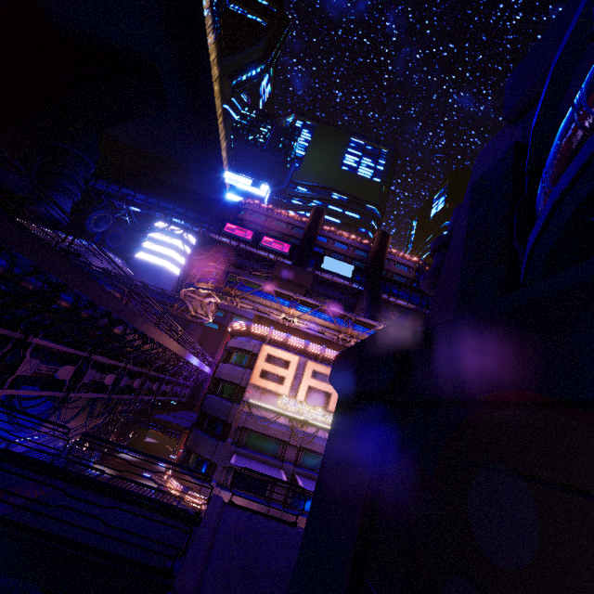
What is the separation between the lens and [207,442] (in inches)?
948

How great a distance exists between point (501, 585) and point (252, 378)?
23086 millimetres

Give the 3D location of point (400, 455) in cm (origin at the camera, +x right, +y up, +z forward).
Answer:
(143, -219, 411)

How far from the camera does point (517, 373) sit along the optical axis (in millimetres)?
2494

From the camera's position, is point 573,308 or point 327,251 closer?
point 573,308

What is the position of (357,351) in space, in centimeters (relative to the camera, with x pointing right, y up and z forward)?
(129, -115, 630)

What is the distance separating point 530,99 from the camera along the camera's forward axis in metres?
7.56

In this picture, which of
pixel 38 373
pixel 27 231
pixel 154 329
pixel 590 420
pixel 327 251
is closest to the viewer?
pixel 590 420

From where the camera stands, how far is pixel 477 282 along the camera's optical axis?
5.38 m

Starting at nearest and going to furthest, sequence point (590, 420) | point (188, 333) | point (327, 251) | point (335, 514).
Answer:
1. point (590, 420)
2. point (335, 514)
3. point (188, 333)
4. point (327, 251)

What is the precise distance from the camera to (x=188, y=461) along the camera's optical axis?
25812mm

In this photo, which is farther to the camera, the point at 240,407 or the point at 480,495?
the point at 240,407

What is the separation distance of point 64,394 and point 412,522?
18.5m

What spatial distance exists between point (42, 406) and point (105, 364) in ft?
19.5

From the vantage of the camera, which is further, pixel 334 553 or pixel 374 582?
pixel 334 553

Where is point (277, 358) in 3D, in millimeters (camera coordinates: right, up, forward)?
(-1724, -5332, 25656)

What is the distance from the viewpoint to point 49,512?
775 cm

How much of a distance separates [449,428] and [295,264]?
52.8 metres

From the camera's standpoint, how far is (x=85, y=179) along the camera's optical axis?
59.5 m

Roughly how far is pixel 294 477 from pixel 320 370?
8.19 m

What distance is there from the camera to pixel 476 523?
2.56 meters

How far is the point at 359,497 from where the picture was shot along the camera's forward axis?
453 cm

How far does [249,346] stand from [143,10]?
59.6 metres
